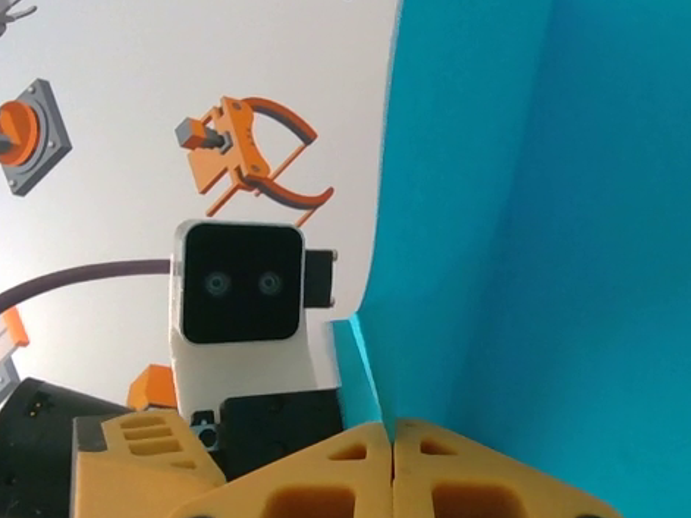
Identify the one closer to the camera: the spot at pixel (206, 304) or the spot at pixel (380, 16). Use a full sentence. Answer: Weighing the spot at pixel (206, 304) against the spot at pixel (380, 16) for camera distance, the nearer is the spot at pixel (206, 304).
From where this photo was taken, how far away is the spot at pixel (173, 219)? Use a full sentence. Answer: The range from the camera to the spot at pixel (173, 219) is 65 centimetres.
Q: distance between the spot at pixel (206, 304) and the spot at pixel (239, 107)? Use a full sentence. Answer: The actual distance between the spot at pixel (206, 304) and the spot at pixel (239, 107) is close to 48 centimetres.
